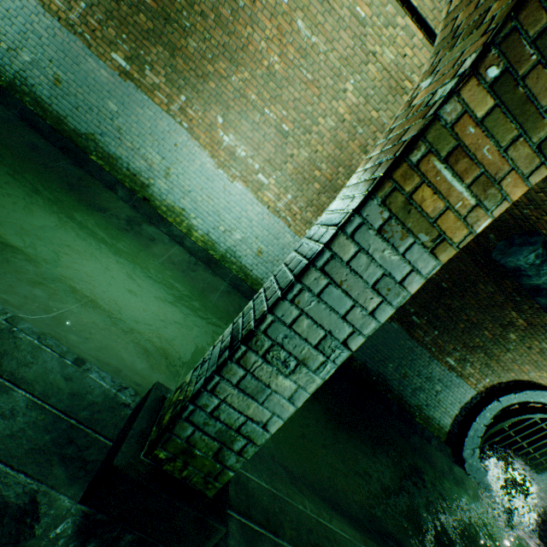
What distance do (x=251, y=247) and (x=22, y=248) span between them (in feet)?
12.7

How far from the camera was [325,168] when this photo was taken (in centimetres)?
564

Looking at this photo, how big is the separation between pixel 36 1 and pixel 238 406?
769 cm

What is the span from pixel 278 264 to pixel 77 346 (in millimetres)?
4555

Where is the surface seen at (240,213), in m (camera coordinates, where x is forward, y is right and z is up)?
(5.94, -0.71, 1.31)

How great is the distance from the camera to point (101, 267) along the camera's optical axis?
3.83 m

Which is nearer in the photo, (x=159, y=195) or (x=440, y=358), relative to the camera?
(x=159, y=195)

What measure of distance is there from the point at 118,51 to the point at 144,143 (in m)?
1.60

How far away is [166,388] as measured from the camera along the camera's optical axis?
69.1 inches

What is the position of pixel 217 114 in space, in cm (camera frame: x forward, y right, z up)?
(544, -111, 317)

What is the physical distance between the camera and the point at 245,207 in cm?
592

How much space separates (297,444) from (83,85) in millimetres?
7162

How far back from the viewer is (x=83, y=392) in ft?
5.25

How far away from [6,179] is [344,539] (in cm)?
588

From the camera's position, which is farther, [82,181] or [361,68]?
[82,181]

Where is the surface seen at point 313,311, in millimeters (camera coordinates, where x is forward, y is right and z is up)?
(1203, 175, -167)

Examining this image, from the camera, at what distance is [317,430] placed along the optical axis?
4.49 m

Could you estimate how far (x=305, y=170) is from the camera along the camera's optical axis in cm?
572

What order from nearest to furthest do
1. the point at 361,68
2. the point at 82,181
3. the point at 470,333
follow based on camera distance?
1. the point at 361,68
2. the point at 82,181
3. the point at 470,333

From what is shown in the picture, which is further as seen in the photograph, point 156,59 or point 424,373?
point 424,373

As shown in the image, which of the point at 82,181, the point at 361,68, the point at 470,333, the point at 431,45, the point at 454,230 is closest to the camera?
the point at 454,230

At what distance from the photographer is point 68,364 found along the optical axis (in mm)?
1684

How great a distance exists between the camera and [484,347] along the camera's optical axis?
7.03 meters
